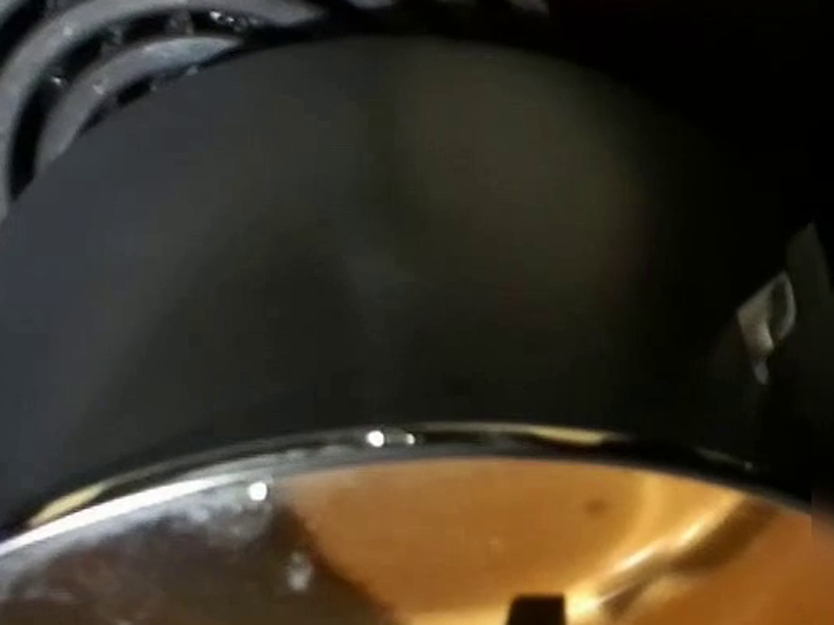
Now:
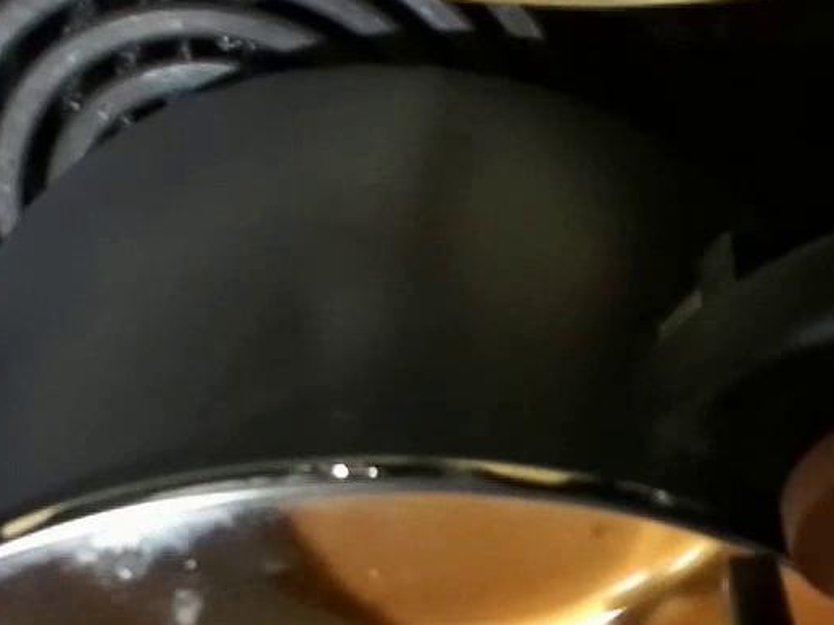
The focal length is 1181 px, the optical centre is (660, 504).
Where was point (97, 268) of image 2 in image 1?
[116, 242]
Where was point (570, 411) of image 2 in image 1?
[622, 385]
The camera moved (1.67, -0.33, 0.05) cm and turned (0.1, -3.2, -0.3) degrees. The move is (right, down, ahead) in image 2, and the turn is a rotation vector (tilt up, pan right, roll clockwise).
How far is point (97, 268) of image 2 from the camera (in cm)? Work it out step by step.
Match in image 1: (116, 242)
Lens distortion: small
Corrected for the turn = (116, 242) rotated by (-0.1, 3.2, 0.3) degrees = (196, 248)
Parallax in x = 196 - 97 = 99 px
Pixels from centre = 196 - 660 = -464 px
Depth = (focal length · move right - pixels from centre · move ahead) / parallax = (1181 · 1.67 - (-464) · 0.05) / 99 = (1972.27 - (-23.2)) / 99 = 1995.47 / 99 = 20.2 cm
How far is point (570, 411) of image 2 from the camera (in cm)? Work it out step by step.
Match in image 1: (622, 385)
Lens distortion: small
Corrected for the turn = (622, 385) rotated by (-0.1, 3.2, 0.3) degrees = (689, 387)
Parallax in x = 689 - 570 = 119 px
Pixels from centre = 689 - 660 = 29 px
Depth = (focal length · move right - pixels from centre · move ahead) / parallax = (1181 · 1.67 - 29 · 0.05) / 119 = (1972.27 - 1.45) / 119 = 1970.82 / 119 = 16.6 cm
